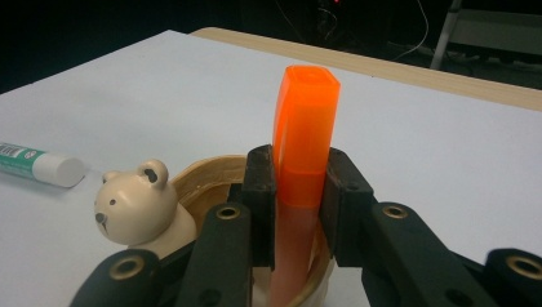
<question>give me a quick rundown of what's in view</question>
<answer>A dark two-jaw gripper is holding an upright orange marker at a tan cup with an animal figure on its side. The cup sits on a white surface, with a white and green tube lying to the left. The background is dark, with some cables visible.</answer>
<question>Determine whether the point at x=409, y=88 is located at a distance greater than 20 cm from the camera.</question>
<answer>Yes</answer>
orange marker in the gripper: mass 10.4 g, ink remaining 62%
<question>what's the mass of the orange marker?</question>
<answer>10.4 g</answer>
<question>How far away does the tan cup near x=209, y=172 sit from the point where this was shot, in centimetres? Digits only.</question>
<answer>13.2</answer>
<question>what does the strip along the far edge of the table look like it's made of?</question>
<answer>It looks like light wood or wood laminate.</answer>
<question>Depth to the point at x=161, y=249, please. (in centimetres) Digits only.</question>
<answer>9.0</answer>
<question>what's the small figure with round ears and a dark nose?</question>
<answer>a bear figure</answer>
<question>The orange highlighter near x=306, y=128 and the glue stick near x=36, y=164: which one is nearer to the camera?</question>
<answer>orange highlighter</answer>
